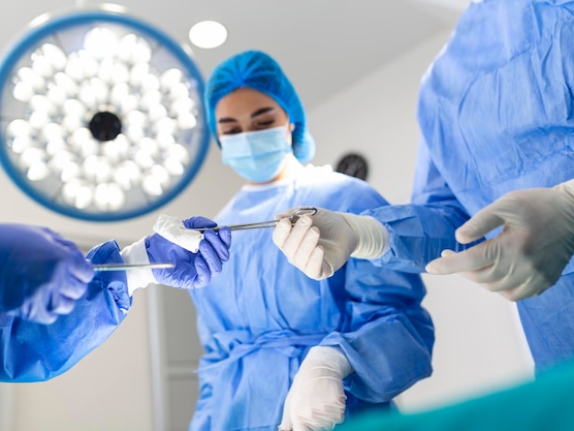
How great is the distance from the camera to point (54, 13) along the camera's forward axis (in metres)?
1.01

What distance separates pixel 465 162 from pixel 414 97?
1.72m

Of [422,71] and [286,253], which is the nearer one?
[286,253]

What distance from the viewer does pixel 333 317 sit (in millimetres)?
1556

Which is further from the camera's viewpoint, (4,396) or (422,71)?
(422,71)

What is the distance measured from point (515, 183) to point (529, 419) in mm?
1048

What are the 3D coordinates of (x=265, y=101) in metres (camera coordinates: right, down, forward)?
(-0.05, -0.29, 1.75)

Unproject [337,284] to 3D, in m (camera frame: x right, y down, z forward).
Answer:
(0.11, 0.16, 1.57)

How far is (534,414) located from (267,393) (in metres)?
1.16

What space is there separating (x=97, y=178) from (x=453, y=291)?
209 cm

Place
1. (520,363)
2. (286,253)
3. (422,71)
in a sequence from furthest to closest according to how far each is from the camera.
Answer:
(422,71) > (520,363) > (286,253)

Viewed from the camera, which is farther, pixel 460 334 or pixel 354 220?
pixel 460 334

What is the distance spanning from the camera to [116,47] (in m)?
1.05

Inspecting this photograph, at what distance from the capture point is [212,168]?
3553mm

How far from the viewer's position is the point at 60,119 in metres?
1.06

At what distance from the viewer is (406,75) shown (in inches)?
126

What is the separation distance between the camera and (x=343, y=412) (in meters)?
1.28

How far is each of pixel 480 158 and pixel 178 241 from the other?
0.67 m

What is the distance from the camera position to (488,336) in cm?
271

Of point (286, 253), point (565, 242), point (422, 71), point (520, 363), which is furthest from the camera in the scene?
point (422, 71)

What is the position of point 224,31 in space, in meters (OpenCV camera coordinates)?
(-0.27, -0.80, 2.98)

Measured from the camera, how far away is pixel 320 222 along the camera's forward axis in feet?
4.09

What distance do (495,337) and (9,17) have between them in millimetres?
2288
